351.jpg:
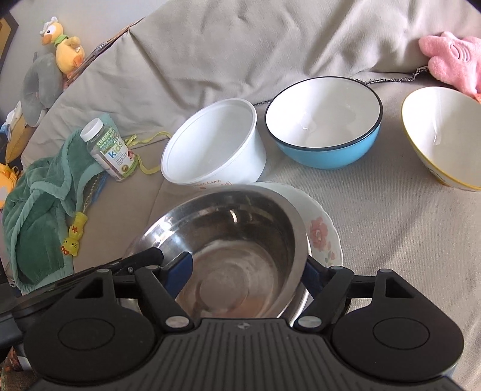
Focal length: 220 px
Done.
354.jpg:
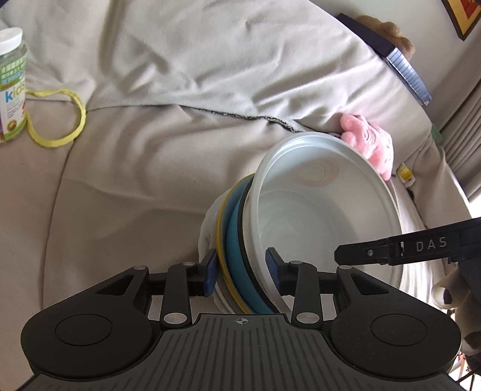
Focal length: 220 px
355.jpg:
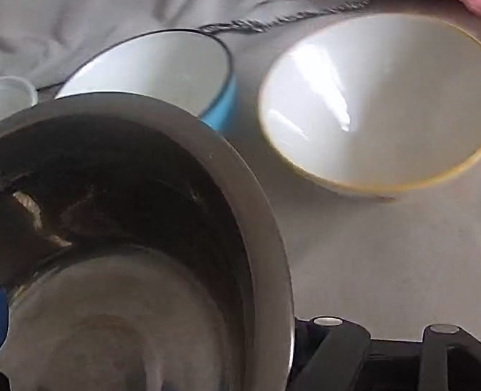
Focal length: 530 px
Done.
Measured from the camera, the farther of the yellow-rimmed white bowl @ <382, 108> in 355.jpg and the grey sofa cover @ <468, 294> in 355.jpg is the yellow-rimmed white bowl.
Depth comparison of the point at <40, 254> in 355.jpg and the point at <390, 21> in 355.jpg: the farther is the point at <390, 21> in 355.jpg.
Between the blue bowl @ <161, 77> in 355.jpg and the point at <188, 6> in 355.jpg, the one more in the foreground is the blue bowl @ <161, 77> in 355.jpg.
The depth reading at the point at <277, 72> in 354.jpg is thirty-nine centimetres.
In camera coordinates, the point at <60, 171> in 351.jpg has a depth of forty-seven centimetres.
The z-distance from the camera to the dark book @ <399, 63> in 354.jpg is thirty-nine centimetres.
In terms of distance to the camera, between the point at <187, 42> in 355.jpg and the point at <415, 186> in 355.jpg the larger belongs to the point at <187, 42> in 355.jpg.
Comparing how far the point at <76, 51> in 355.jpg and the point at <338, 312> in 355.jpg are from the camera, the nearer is the point at <338, 312> in 355.jpg.
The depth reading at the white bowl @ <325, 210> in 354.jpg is eighteen centimetres.
